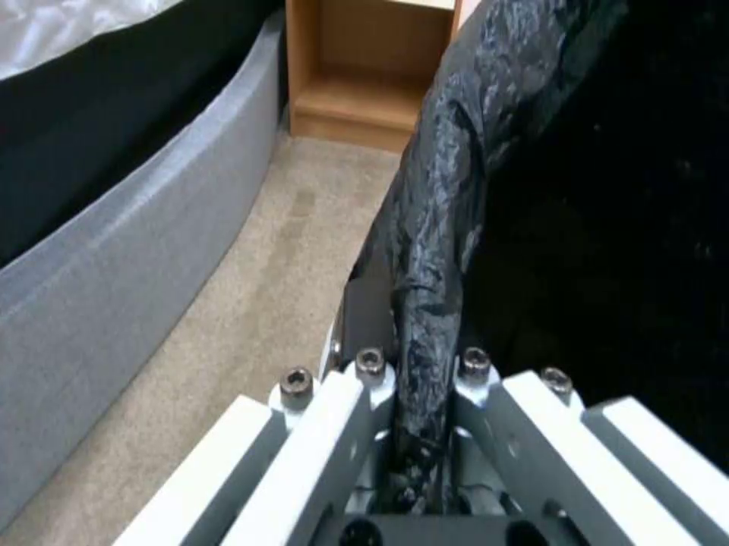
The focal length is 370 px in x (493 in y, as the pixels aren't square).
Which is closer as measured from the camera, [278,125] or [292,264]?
[292,264]

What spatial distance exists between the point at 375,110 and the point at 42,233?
752 millimetres

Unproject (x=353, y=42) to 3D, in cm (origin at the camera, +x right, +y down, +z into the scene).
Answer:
(-3.3, -52.3, 112.6)

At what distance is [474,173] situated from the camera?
10.7 cm

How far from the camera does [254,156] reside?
75.8cm

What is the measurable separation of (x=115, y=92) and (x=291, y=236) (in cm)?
34.6

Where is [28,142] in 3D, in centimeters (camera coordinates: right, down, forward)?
(-32.7, -9.5, 35.9)

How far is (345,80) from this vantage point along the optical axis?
1.078 metres

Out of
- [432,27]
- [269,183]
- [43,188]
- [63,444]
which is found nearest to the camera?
[43,188]

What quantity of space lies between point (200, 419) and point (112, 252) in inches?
7.55

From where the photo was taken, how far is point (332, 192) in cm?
84.1

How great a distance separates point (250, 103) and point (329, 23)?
518 millimetres

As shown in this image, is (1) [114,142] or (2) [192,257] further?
(2) [192,257]

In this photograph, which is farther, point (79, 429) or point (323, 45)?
point (323, 45)

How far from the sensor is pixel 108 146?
455 mm

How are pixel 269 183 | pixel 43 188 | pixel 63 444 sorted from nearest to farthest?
pixel 43 188 → pixel 63 444 → pixel 269 183

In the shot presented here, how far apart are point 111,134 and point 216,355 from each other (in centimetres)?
25.8

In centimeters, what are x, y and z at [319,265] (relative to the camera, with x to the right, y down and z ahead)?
(-8.4, -1.0, 69.2)

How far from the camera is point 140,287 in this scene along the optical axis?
1.635 feet

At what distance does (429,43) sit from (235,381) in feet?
3.015

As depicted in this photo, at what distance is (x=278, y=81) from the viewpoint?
907 millimetres

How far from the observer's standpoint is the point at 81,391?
0.442 meters

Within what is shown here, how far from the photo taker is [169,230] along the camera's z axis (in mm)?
530
